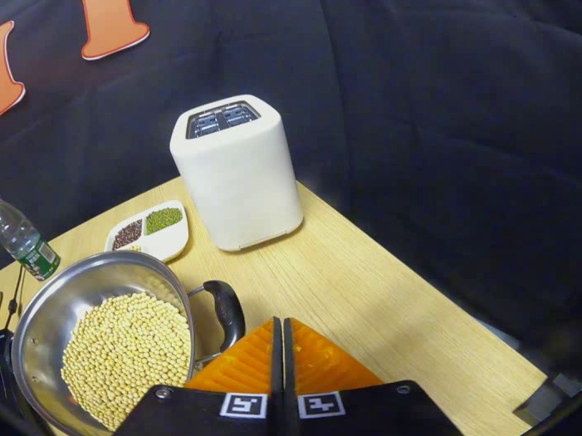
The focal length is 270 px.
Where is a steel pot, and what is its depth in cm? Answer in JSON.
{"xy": [79, 300], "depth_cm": 25.5}
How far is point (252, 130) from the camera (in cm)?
24.6
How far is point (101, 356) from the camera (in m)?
0.197
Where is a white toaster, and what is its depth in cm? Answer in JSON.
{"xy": [237, 169], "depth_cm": 26.0}
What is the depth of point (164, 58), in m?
0.496
